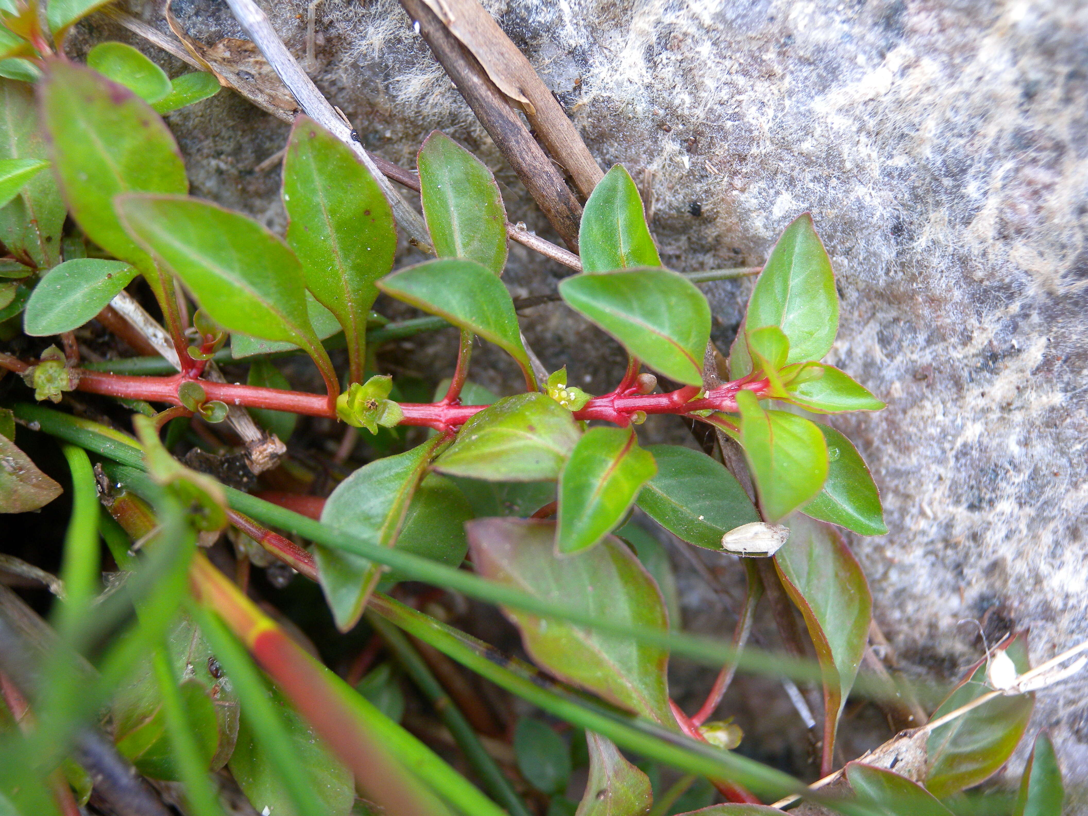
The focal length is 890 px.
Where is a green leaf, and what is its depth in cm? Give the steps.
Location: (337, 227)
Endpoints: (309, 119), (361, 377)
Size in pixels = √((361 - 309)² + (377 - 119)²) = 263 px
Actual size ≈ 2.1 cm
Depth = focal length · actual size / size in pixels = 890 · 2.1 / 263 = 7.1 cm
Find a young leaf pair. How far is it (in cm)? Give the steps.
Location: (805, 385)
Endpoints: (785, 229), (818, 518)
Size in pixels = √((818 - 785)² + (518 - 229)²) = 291 px
Actual size ≈ 2.3 cm
Depth = focal length · actual size / size in pixels = 890 · 2.3 / 291 = 7.0 cm
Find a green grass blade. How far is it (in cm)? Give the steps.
Location: (79, 541)
Endpoints: (69, 628), (82, 449)
Size in pixels = √((82 - 69)² + (628 - 449)²) = 179 px
Actual size ≈ 1.2 cm
Depth = focal length · actual size / size in pixels = 890 · 1.2 / 179 = 6.0 cm
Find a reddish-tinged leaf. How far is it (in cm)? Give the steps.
Location: (827, 608)
Endpoints: (814, 521), (829, 771)
Size in pixels = √((829 - 814)² + (771 - 521)²) = 250 px
Actual size ≈ 2.2 cm
Depth = focal length · actual size / size in pixels = 890 · 2.2 / 250 = 7.8 cm
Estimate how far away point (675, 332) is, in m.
0.065
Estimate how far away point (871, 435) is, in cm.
8.6
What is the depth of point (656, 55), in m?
0.079
